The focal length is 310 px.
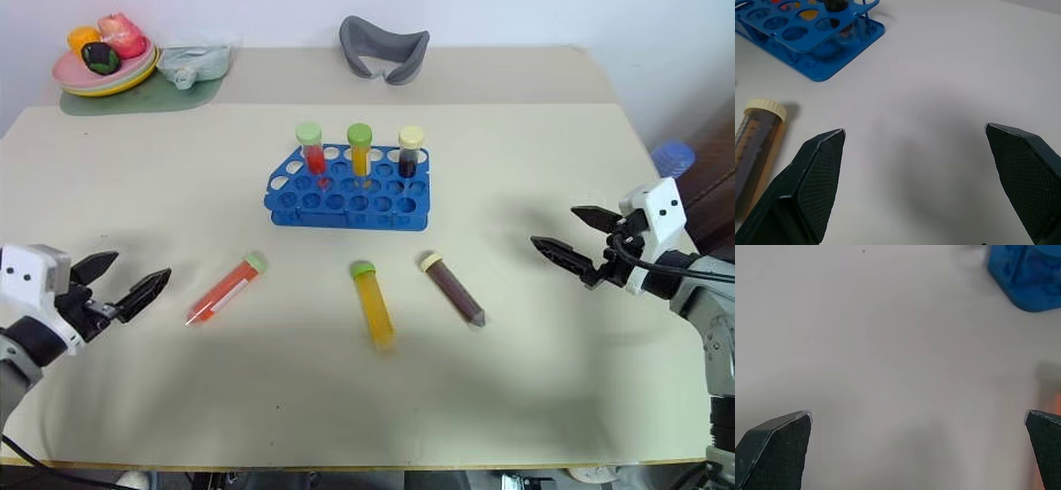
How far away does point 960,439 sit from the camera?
6.26 inches

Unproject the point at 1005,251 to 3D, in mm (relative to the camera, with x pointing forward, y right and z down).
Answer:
(248, 83, -89)

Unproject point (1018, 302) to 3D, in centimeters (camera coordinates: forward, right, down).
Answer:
(23.5, 8.8, -4.8)

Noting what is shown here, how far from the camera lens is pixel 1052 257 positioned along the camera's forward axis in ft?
0.689

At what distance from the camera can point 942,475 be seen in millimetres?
145

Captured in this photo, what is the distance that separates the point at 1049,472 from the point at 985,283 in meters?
0.197

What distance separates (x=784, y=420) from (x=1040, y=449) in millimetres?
74

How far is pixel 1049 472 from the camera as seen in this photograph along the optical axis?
0.086 metres

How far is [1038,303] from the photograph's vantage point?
0.234m

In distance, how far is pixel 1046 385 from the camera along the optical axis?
0.607ft

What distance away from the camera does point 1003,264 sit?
0.817ft

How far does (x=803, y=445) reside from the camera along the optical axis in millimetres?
91

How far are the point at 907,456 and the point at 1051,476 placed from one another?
7.7cm

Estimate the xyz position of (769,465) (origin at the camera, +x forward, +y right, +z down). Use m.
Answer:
(0.068, -0.029, 0.022)

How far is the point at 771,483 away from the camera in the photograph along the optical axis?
68mm
